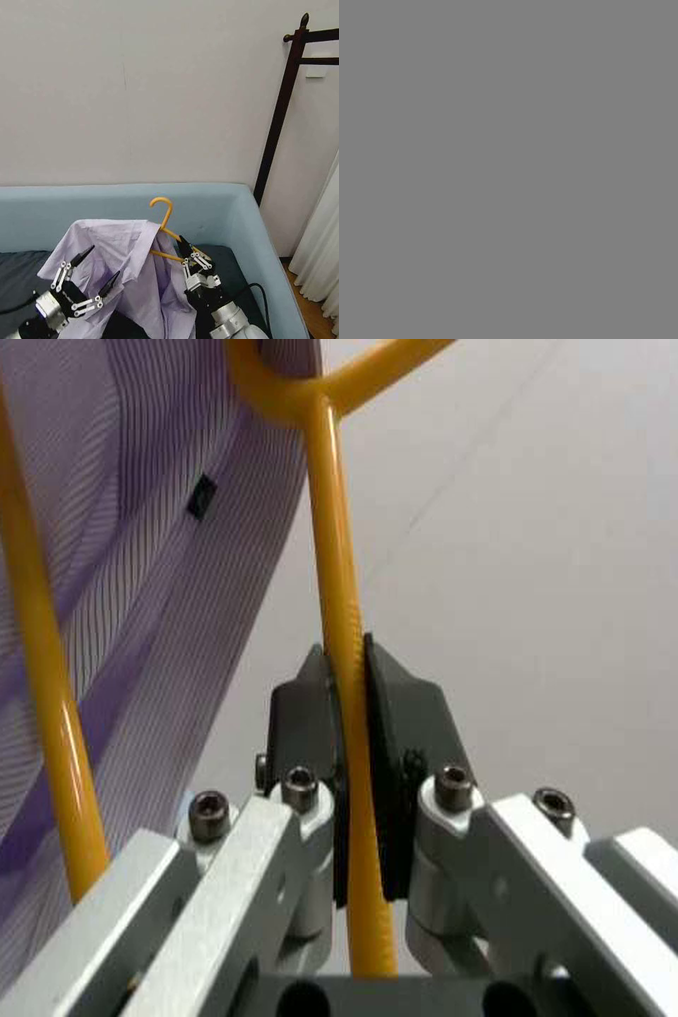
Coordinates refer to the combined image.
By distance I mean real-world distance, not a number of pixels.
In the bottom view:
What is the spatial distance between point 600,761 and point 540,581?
0.24 m

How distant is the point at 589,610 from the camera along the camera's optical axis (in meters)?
0.79

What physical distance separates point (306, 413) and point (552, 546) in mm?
771

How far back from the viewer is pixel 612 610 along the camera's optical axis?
79.0 cm

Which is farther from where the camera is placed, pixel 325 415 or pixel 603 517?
pixel 603 517

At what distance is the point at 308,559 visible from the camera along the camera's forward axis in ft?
2.57

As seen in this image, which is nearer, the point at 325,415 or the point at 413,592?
the point at 325,415

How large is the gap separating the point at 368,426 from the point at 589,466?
0.40 m

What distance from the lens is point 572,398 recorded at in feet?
2.88

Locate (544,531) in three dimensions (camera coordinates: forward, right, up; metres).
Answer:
(0.820, 0.352, 0.189)

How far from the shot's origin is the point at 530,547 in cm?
81.4

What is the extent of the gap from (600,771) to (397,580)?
0.39m

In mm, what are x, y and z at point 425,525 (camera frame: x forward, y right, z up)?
(819, 149, 199)

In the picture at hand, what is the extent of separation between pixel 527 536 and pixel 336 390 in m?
0.75

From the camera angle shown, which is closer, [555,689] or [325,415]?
[325,415]

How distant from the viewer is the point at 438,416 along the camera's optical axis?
868 millimetres

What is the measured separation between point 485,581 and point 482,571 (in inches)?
0.57

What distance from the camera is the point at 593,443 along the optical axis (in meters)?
0.86

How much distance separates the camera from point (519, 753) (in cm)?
73.1

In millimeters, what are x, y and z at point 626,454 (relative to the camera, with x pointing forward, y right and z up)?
(855, 509, 298)

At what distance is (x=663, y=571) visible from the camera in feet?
2.64
